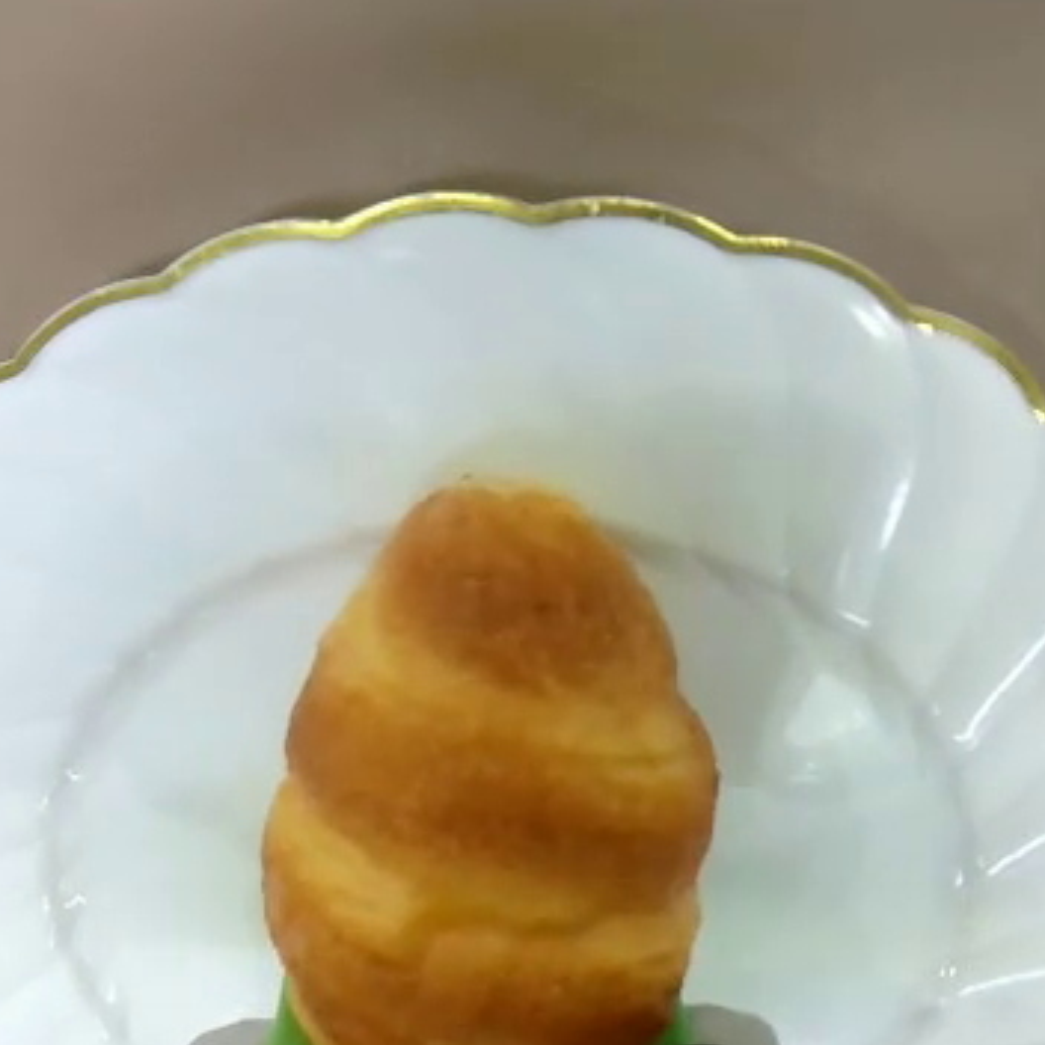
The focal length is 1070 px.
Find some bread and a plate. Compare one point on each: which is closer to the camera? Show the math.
Bread: pixel (488, 767), depth ~ 10.2 cm
Plate: pixel (46, 589), depth ~ 12.8 cm
Compare the depths: 10.2 < 12.8
Closer to the camera: bread
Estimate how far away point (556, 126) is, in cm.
10.6
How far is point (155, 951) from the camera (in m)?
0.16
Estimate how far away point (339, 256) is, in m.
0.10
